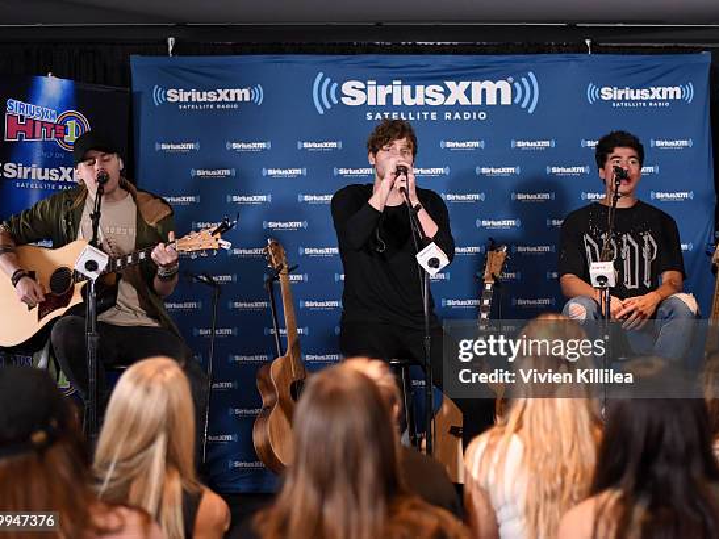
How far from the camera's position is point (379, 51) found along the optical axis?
670cm

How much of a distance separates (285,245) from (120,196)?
1308 millimetres

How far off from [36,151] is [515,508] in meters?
4.27

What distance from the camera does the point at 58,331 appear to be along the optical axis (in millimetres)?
5050

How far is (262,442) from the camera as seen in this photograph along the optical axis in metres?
5.23

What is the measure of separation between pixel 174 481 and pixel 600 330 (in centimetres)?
322

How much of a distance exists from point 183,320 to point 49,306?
4.09ft

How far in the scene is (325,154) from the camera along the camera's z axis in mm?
6487

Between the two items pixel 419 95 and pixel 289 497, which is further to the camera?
pixel 419 95

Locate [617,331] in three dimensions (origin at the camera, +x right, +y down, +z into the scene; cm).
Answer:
(130, 32, 544)

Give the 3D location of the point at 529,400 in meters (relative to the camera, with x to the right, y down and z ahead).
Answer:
(0.46, 0.36, 2.92)

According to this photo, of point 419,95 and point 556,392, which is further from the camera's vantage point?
point 419,95

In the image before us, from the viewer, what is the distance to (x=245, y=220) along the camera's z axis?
21.1 ft

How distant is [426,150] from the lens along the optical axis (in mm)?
6504

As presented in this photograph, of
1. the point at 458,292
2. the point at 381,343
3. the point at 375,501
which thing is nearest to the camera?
the point at 375,501

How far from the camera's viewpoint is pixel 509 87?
6507mm

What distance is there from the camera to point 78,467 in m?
2.31

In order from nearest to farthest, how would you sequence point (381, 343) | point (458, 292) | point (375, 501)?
point (375, 501)
point (381, 343)
point (458, 292)

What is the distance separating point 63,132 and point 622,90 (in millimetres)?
3333

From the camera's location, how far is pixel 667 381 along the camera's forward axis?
2.74 meters

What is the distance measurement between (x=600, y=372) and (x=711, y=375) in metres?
1.29

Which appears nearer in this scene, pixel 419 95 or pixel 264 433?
pixel 264 433

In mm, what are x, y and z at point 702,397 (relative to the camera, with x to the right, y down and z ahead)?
(887, 332, 2778)
